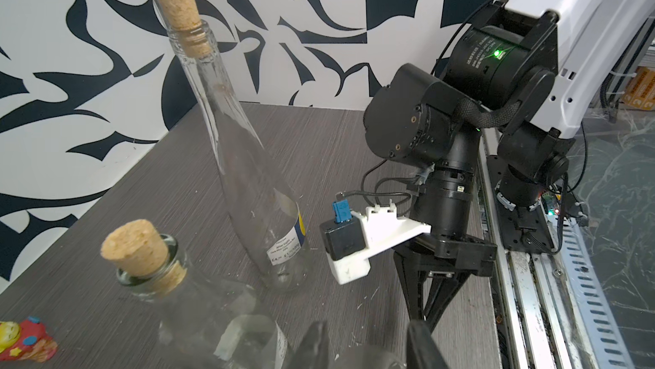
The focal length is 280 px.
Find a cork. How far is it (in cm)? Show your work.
Pixel: (134, 248)
Endpoints: (118, 228), (150, 273)
Size in the image = sqrt((150 - 118)**2 + (273 - 228)**2) = 55 px
True size ~ 2.6 cm
Depth = focal length * true size / size in the image = 280 * 2.6 / 55 = 13.2 cm
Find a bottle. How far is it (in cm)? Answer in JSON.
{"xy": [221, 337], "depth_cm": 18.7}
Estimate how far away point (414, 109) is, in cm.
20.0
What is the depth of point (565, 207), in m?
0.457
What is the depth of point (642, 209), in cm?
46.4
